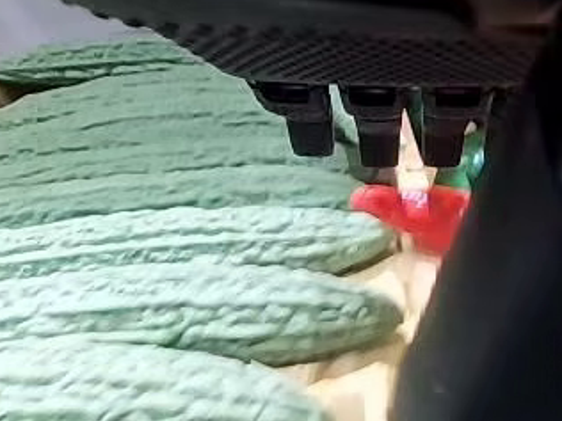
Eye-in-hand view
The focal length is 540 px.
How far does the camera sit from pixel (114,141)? Estimated at 38.3cm.
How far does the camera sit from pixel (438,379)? Estimated at 6.3cm.
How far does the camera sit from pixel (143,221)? Estimated at 26.9cm.
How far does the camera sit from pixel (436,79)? Estimated at 8.0cm.
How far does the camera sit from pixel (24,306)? Estimated at 22.8cm.
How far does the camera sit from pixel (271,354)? Estimated at 20.7cm.
